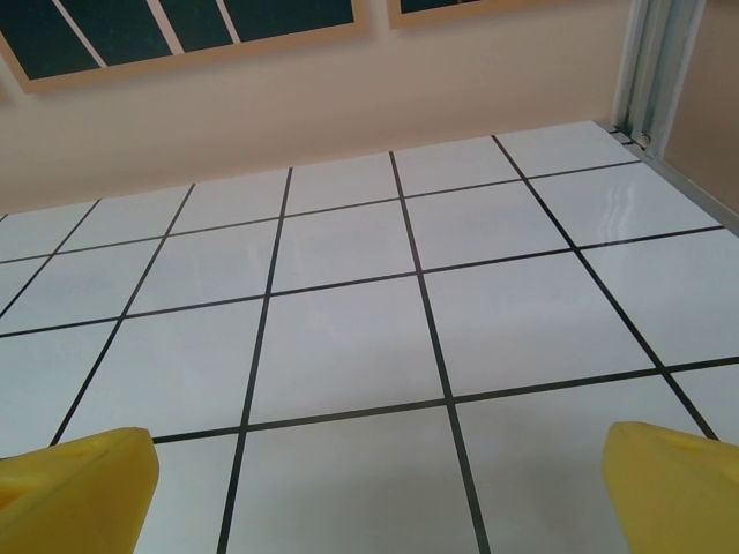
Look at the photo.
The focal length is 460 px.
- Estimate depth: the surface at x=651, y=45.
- 41.1 centimeters
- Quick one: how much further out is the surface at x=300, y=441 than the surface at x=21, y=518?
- 14.8 centimeters
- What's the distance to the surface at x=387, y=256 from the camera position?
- 31.1 centimeters
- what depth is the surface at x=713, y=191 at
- 37.8 centimeters
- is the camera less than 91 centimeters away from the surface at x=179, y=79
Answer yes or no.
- Yes
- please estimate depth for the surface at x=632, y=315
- 23.9 centimeters
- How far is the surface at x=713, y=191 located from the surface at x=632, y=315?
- 22.4 centimeters
